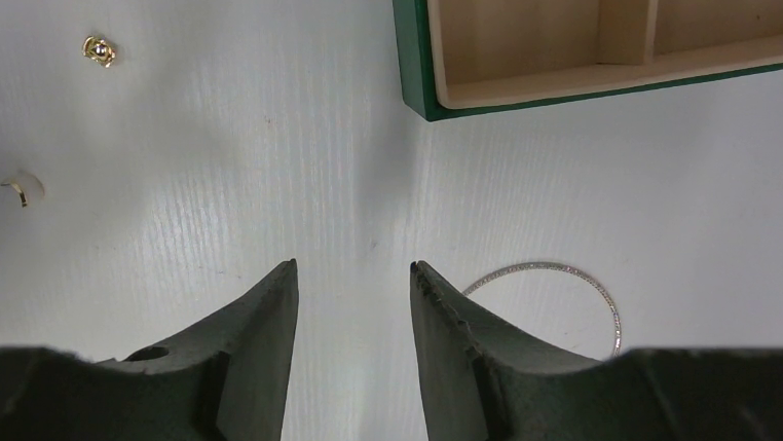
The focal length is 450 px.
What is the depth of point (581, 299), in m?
0.233
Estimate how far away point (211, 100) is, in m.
0.190
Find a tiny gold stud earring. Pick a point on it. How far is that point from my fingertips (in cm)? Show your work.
Where the fingertips would meet: pixel (352, 269), depth ~ 15.0 cm
Tiny gold stud earring: pixel (101, 52), depth ~ 18.1 cm
Forward = object depth - fingertip depth = 18.1 - 15.0 = 3.1 cm
Right of the fingertips ~ -10.3 cm
Down from the fingertips ~ -8.5 cm
Distance = sqrt(forward**2 + right**2 + down**2) = sqrt(3.1**2 + (-10.3)**2 + (-8.5)**2) = 13.7 cm
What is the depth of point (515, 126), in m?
0.199
